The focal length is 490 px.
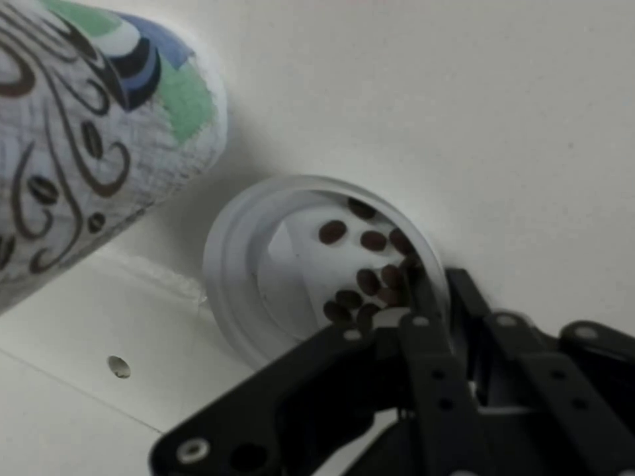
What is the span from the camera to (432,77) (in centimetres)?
14.7

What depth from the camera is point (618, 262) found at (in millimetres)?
147

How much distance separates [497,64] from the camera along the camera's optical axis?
13.9 centimetres

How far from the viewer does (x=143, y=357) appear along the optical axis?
246 mm

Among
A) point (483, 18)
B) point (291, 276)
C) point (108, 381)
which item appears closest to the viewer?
point (483, 18)

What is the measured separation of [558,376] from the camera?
9.4 centimetres

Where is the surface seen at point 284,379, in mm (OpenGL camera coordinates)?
(-7, -30, -104)

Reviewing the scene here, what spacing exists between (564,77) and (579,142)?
0.019 metres

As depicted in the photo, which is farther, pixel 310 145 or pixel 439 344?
pixel 310 145

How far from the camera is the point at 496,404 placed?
0.387ft

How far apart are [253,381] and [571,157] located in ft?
0.364

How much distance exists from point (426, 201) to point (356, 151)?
29mm

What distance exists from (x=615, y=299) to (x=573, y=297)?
0.040ft

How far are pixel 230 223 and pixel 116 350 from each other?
12.0cm

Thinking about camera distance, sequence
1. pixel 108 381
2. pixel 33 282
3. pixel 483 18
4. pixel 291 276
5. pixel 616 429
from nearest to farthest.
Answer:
pixel 616 429
pixel 33 282
pixel 483 18
pixel 291 276
pixel 108 381

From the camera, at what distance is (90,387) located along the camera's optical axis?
0.894 feet

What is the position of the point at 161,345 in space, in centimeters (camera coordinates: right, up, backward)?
(-7.5, -5.2, -23.8)

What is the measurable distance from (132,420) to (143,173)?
18.6cm

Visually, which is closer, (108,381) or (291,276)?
(291,276)

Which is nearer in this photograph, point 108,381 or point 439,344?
point 439,344

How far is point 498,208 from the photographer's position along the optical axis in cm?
15.4

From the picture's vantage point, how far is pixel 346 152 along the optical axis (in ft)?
0.546

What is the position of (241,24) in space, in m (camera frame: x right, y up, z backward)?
(-0.025, 0.071, -0.163)
